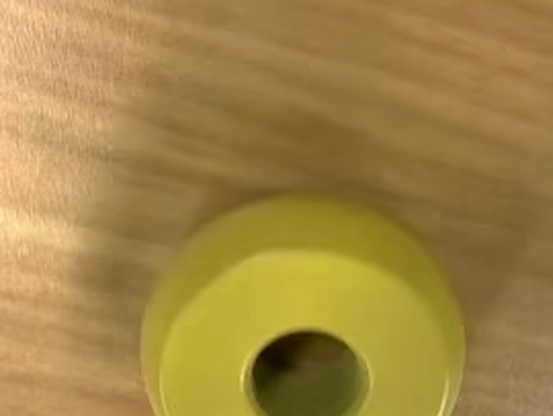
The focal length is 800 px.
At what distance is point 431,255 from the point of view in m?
0.123

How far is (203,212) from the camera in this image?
0.128 metres

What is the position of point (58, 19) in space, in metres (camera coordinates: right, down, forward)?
(-0.033, -0.028, 0.118)

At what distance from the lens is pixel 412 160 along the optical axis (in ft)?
0.416

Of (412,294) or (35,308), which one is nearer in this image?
(412,294)

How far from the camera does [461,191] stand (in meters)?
0.129

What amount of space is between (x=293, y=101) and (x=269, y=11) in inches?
0.56

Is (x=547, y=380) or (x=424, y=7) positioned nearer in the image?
(x=424, y=7)

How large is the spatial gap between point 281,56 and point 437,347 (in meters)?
0.048

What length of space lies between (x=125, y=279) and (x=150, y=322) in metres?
0.013

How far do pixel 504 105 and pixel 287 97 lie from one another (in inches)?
1.32

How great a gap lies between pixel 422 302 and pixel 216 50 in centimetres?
4.8

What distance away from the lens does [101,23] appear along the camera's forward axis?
0.118 meters

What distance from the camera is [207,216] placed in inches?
5.07

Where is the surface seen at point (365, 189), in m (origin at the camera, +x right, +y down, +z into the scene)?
(0.014, -0.003, 0.128)

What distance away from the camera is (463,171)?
0.418ft

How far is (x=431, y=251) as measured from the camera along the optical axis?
0.432 feet

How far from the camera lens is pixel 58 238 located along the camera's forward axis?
0.424ft

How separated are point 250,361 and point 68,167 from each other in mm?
42

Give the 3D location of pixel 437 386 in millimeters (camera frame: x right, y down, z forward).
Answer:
(23, 26, 116)
